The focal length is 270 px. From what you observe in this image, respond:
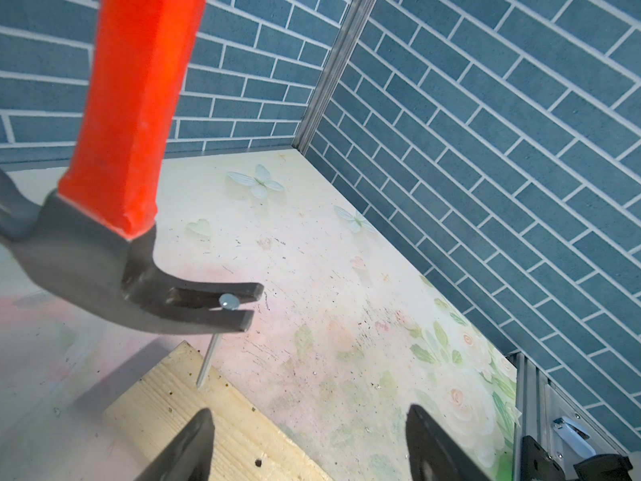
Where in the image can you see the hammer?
(71, 250)

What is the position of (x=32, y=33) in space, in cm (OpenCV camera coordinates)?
(-30.1, -20.3, 28.2)

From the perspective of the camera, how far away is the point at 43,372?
0.695 feet

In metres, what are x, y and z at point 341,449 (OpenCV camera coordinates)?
(0.024, 0.222, 0.292)

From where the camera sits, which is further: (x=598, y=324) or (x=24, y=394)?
(x=598, y=324)

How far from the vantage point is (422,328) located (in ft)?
1.65

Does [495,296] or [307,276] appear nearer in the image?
[307,276]

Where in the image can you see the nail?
[209, 356]

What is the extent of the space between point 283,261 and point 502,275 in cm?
48.2

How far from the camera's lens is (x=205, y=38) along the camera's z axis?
1.409ft

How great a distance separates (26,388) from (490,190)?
0.71 metres

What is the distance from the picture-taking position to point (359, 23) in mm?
602

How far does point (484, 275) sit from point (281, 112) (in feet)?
1.93

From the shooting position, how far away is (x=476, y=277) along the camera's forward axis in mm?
623

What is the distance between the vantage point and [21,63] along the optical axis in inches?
11.34

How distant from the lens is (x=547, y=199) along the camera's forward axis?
20.28 inches

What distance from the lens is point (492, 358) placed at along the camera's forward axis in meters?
0.55

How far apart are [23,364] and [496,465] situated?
0.58 m

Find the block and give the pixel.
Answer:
[183, 421]

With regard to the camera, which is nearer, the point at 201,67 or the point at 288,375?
the point at 288,375
